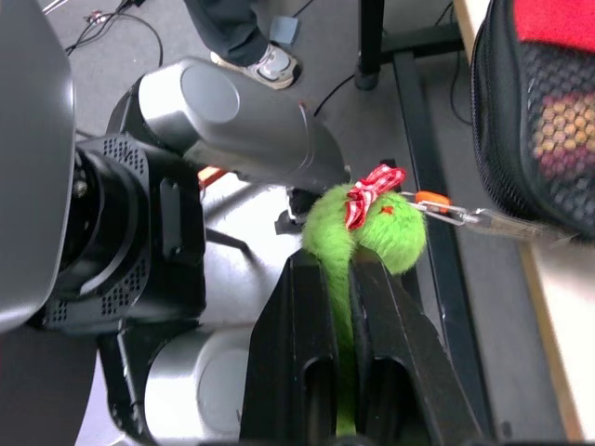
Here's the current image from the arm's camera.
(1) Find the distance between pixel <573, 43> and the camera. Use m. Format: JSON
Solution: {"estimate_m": 0.145}
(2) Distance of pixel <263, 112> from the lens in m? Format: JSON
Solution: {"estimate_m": 0.305}
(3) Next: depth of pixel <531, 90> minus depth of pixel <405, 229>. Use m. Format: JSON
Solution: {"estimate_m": 0.047}
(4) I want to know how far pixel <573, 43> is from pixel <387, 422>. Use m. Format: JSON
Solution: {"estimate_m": 0.165}
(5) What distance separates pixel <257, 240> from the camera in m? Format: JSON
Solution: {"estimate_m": 1.104}
